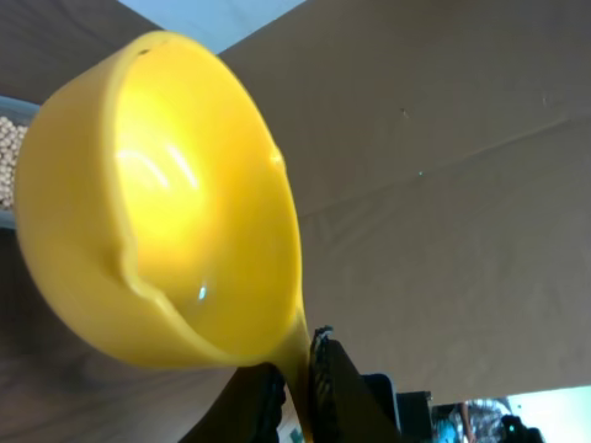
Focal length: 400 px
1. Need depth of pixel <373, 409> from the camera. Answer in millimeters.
62 mm
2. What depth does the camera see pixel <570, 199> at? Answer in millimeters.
602 mm
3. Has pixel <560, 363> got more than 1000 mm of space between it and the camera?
No
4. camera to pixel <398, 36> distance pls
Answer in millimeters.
707 mm
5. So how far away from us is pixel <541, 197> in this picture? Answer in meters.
0.621 m
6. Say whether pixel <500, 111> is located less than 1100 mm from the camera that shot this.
Yes
